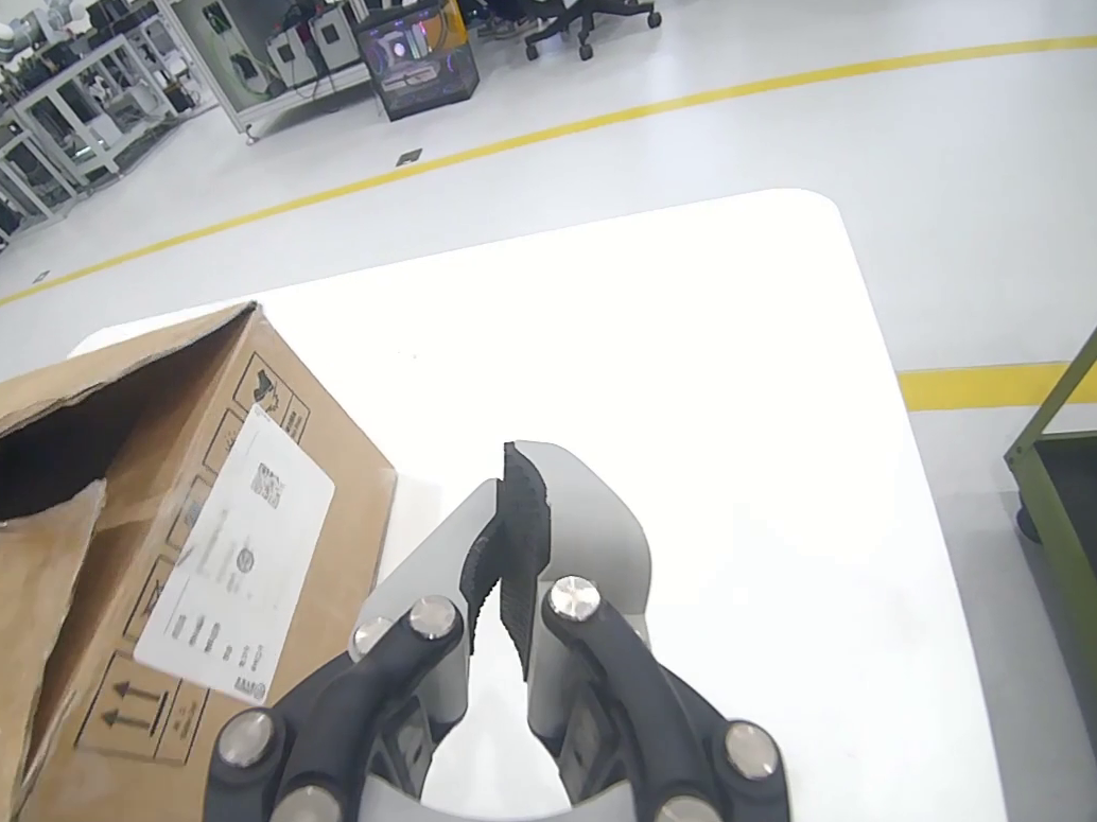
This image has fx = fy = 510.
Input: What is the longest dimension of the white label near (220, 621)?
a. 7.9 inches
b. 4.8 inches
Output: b.
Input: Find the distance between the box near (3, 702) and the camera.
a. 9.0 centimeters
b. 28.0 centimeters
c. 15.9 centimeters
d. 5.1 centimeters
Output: c.
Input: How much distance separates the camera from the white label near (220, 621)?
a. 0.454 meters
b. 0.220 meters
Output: b.
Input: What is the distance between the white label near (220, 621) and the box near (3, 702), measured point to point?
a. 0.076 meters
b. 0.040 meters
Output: a.
